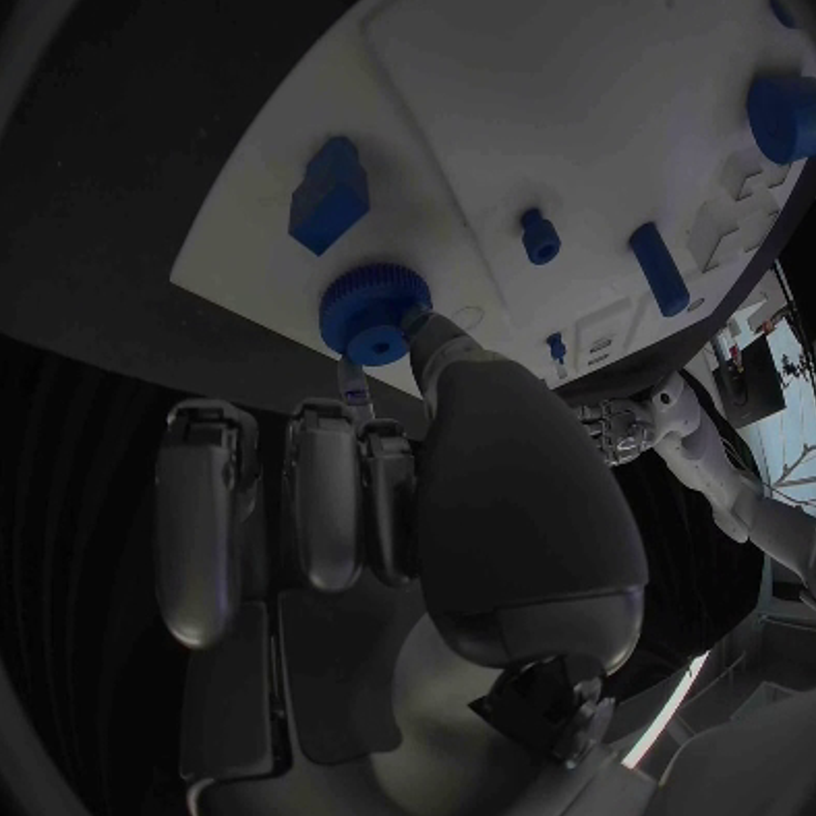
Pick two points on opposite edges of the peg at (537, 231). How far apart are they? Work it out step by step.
Physical size ≈ 1.8 cm
Edges: (530, 208), (547, 261)
Size in the image = √((547 - 530)² + (261 - 208)²) = 56 px
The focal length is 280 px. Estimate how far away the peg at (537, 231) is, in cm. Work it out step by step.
Distance = focal length · physical size / size in the image = 280 · 1.8 / 56 = 9.0 cm
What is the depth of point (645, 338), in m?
0.260
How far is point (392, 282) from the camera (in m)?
0.119
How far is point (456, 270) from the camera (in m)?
0.137
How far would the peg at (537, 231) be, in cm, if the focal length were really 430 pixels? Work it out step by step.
Distance = focal length · physical size / size in the image = 430 · 1.8 / 56 = 13.8 cm
